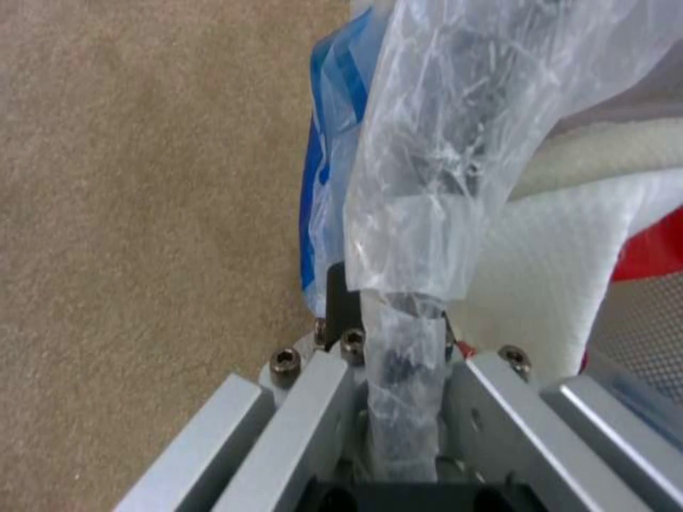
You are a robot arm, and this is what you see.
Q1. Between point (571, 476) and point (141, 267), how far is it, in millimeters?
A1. I get 374 millimeters.

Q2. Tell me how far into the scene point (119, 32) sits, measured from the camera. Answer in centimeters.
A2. Point (119, 32) sits about 39 centimeters away.

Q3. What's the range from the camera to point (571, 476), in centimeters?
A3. That's 6 centimeters.

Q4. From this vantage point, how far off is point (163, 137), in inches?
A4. Looks like 15 inches.

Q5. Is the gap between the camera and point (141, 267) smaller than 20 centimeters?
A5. no

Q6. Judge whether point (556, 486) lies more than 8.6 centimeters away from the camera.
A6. no

